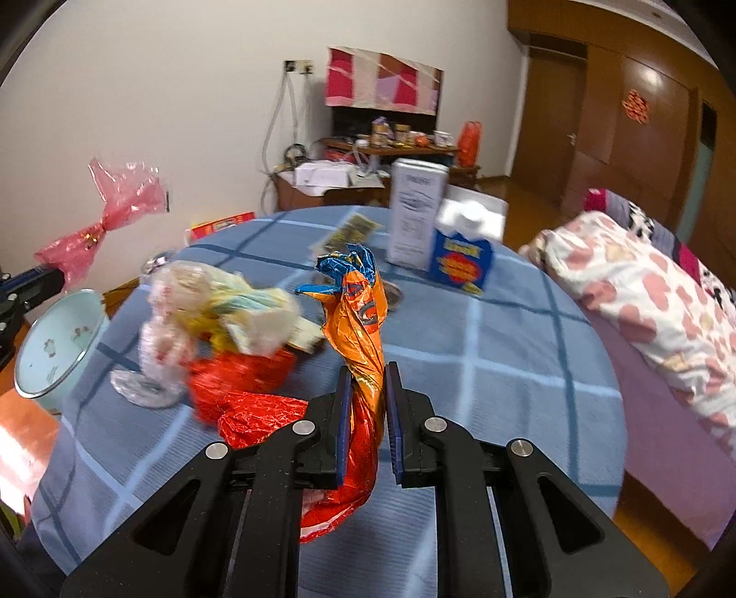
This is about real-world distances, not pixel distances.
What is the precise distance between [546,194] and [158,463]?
415.0 cm

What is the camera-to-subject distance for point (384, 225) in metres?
0.433

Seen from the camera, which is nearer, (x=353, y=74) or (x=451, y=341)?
(x=451, y=341)

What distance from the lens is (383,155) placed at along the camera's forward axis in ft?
4.530

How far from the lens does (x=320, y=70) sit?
1.218 meters

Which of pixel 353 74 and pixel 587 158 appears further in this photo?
pixel 587 158

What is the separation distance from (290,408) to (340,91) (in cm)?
159.7

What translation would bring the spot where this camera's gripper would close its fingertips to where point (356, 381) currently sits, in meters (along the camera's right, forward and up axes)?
(-0.004, -0.016, 0.004)

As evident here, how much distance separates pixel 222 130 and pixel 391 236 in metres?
1.336

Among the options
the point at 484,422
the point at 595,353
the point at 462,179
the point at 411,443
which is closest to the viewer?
the point at 411,443

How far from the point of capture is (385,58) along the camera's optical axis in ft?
3.967

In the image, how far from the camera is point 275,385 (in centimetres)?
20.6

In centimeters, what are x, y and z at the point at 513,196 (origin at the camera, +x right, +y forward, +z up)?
(177.2, 288.1, 125.6)

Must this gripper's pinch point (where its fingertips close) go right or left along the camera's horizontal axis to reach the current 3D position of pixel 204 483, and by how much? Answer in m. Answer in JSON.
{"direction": "left", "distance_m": 0.040}

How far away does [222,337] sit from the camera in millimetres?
212

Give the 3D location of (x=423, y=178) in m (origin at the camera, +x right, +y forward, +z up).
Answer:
(0.064, 0.281, 0.133)

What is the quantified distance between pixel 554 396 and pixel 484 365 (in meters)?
0.075

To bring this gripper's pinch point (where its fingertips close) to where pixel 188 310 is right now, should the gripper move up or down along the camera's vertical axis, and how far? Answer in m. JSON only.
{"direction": "up", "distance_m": 0.030}

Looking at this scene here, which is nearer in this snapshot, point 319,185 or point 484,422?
point 484,422

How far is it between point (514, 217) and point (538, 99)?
2.073m

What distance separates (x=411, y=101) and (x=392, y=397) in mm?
1989

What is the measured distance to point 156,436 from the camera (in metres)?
0.161

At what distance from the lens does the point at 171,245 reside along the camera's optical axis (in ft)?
4.105

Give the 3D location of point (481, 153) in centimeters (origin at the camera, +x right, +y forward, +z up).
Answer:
(135.1, 275.4, 171.0)

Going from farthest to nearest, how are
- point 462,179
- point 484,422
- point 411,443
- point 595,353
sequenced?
point 462,179 > point 595,353 > point 484,422 > point 411,443

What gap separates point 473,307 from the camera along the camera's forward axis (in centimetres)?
29.8

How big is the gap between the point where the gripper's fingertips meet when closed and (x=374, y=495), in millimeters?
86
